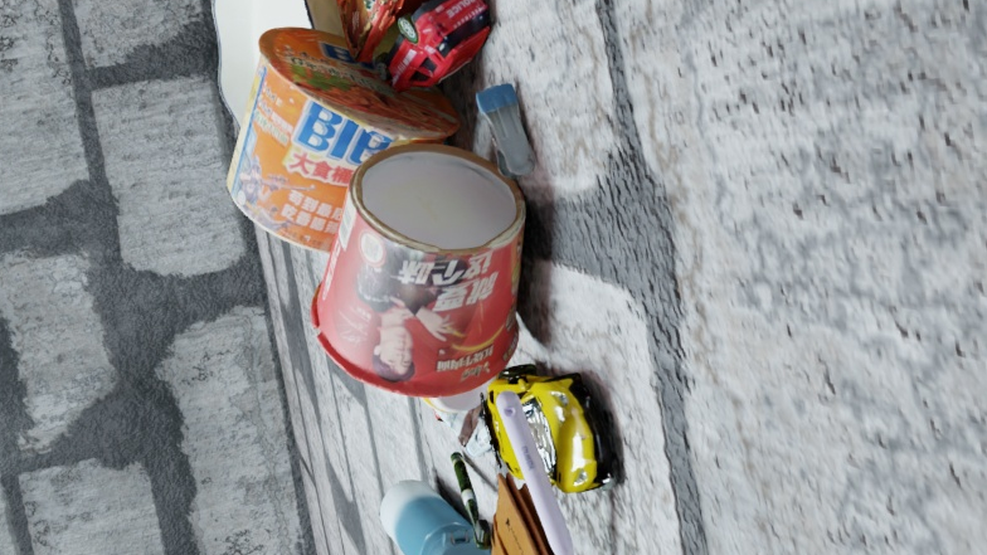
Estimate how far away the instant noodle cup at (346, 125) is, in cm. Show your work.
Opposite edges: (261, 36), (444, 142)
True size parallel to the image plane ≈ 14.9 cm
Size in pixels = √((444 − 261)² + (142 − 36)²) = 211 px
Focal length ≈ 1160 px
Depth = focal length × true size ÷ size in pixels = 1160 × 14.9 ÷ 211 = 81.9 cm
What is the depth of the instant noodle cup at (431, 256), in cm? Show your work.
Opposite edges: (417, 143), (417, 397)
True size parallel to the image plane ≈ 15.9 cm
Size in pixels = 397 − 143 = 254 px
Depth = focal length × true size ÷ size in pixels = 1160 × 15.9 ÷ 254 = 72.6 cm
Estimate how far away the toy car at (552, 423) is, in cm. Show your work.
Opposite edges: (489, 428), (605, 429)
True size parallel to the image plane ≈ 7.0 cm
Size in pixels = √((605 − 489)² + (429 − 428)²) = 116 px
Depth = focal length × true size ÷ size in pixels = 1160 × 7.0 ÷ 116 = 70.0 cm
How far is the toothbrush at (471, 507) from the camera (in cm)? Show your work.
Opposite edges: (456, 451), (487, 549)
True size parallel to the image plane ≈ 8.3 cm
Size in pixels = √((487 − 456)² + (549 − 451)²) = 103 px
Depth = focal length × true size ÷ size in pixels = 1160 × 8.3 ÷ 103 = 93.5 cm
